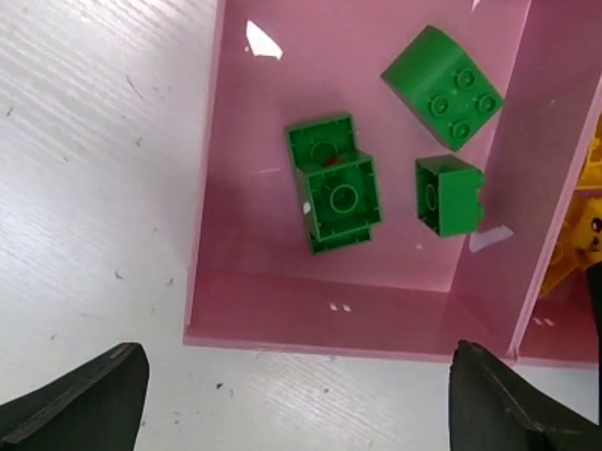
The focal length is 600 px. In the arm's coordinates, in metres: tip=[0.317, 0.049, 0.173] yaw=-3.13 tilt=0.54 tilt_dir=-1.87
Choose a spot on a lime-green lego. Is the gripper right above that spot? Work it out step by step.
Lime-green lego: pixel (436, 77)
Going straight down, the gripper lands at: (230, 214)
Gap right in the picture ≈ 0.092 m
Gap up in the picture ≈ 0.064 m
Picture right, in the arm's axes = (cos(yaw), sin(yaw)) = (cos(-3.13), sin(-3.13)) = (-1.000, -0.012)
Picture up, in the arm's axes = (-sin(yaw), cos(yaw)) = (0.012, -1.000)
Move = gap right × picture right + gap up × picture up = 0.092 × (-1.000, -0.012) + 0.064 × (0.012, -1.000) = (-0.091, -0.065) m
Target = tip + move = (0.317, 0.049) + (-0.091, -0.065) = (0.226, -0.016) m
Length of the move = √((-0.091)² + (-0.065)²) = 0.112 m
Lined up (within 0.02 m)? 0.112 ≥ 0.02, so no
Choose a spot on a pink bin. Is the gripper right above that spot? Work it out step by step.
Pink bin: pixel (322, 2)
Going straight down, the gripper lands at: (230, 214)
Gap right in the picture ≈ 0.043 m
Gap up in the picture ≈ 0.096 m
Picture right, in the arm's axes = (cos(yaw), sin(yaw)) = (cos(-3.13), sin(-3.13)) = (-1.000, -0.012)
Picture up, in the arm's axes = (-sin(yaw), cos(yaw)) = (0.012, -1.000)
Move = gap right × picture right + gap up × picture up = 0.043 × (-1.000, -0.012) + 0.096 × (0.012, -1.000) = (-0.042, -0.097) m
Target = tip + move = (0.317, 0.049) + (-0.042, -0.097) = (0.275, -0.048) m
Length of the move = √((-0.042)² + (-0.097)²) = 0.106 m
Lined up (within 0.02 m)? 0.106 ≥ 0.02, so no
